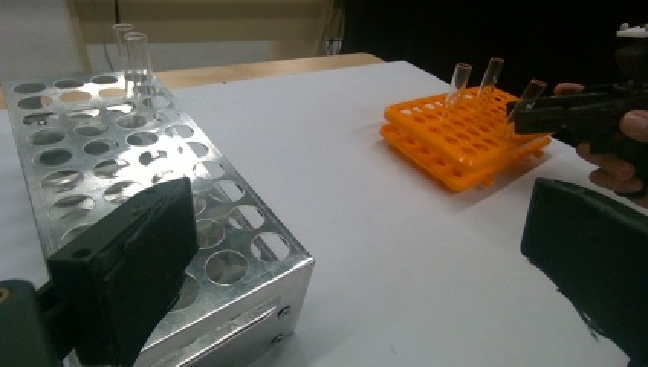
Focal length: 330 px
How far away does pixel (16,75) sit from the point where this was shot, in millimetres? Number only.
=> 1668
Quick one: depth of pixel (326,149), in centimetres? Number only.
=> 38.0
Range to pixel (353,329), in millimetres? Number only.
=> 219
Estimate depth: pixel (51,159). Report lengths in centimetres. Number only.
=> 18.6
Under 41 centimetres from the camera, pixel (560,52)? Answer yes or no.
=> No
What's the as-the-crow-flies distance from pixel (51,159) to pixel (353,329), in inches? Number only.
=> 8.2
